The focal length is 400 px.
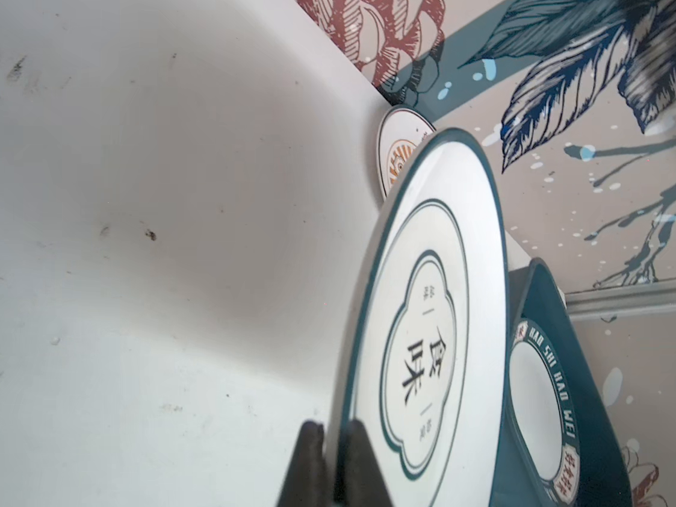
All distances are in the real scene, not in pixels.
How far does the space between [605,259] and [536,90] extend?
414mm

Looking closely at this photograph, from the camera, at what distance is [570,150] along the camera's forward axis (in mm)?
526

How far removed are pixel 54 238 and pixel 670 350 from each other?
91.7cm

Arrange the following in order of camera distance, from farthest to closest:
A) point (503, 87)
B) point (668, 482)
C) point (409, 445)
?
1. point (668, 482)
2. point (503, 87)
3. point (409, 445)

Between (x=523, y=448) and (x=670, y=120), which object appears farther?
(x=670, y=120)

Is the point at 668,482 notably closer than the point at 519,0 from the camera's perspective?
No

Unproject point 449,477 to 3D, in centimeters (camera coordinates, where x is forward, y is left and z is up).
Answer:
(18.2, -4.6, -8.7)

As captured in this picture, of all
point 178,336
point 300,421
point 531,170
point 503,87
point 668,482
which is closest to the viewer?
point 178,336

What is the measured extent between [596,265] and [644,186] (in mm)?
222

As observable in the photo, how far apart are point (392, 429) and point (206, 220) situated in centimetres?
16.6

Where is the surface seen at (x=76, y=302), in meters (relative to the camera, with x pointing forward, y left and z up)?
(0.193, 0.124, -0.021)

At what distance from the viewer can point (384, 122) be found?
0.408 metres

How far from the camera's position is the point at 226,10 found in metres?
0.293

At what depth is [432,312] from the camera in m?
0.172

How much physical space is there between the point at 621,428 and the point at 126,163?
873 mm

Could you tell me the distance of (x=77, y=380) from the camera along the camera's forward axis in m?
0.189

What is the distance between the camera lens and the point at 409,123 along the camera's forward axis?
457 millimetres

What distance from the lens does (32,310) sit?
179 millimetres

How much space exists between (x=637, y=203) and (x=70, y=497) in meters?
0.708

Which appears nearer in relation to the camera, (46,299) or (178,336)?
(46,299)

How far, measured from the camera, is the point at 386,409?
0.140 metres

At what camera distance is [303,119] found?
0.339 m

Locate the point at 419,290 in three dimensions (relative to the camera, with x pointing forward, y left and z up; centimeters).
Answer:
(16.0, -3.1, -1.2)
